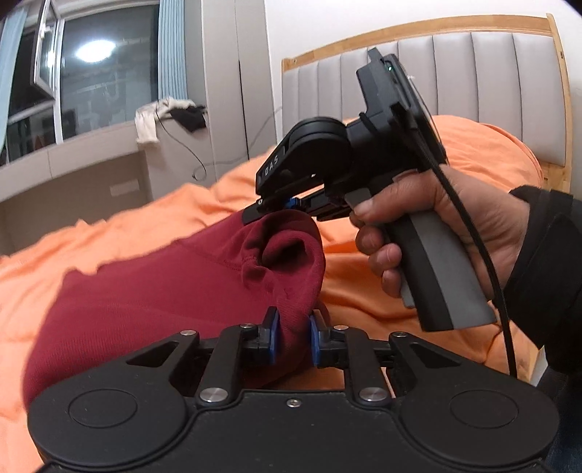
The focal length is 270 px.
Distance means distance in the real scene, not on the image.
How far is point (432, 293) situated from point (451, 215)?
1.83 inches

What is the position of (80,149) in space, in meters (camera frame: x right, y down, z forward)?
(-1.321, -0.615, 1.158)

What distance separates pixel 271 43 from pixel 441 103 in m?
1.540

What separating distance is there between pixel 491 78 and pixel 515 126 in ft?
0.582

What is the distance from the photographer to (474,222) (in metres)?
0.132

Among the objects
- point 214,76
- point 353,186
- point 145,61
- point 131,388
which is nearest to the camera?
point 131,388

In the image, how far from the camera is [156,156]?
4.877 ft

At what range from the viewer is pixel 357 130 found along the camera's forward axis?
0.154 meters

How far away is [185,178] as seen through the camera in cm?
164.7

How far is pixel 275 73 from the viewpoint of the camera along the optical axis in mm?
1733

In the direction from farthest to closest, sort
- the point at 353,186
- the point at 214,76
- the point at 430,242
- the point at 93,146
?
the point at 214,76
the point at 93,146
the point at 353,186
the point at 430,242

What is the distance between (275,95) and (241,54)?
434mm

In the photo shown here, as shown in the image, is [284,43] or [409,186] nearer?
[409,186]

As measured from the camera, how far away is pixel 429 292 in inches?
5.60

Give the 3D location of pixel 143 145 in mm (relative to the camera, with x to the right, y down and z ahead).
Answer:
(-971, -661, 1409)

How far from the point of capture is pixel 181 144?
155.8 cm

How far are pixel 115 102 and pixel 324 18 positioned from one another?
1.886m

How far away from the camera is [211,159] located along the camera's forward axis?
5.634ft

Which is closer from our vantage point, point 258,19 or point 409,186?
point 409,186

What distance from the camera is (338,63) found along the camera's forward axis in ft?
3.410

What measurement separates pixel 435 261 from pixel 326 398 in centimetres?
11.5

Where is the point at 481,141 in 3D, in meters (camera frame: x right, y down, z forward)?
(0.413, -0.249, 0.477)

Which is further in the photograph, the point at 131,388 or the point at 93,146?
the point at 93,146
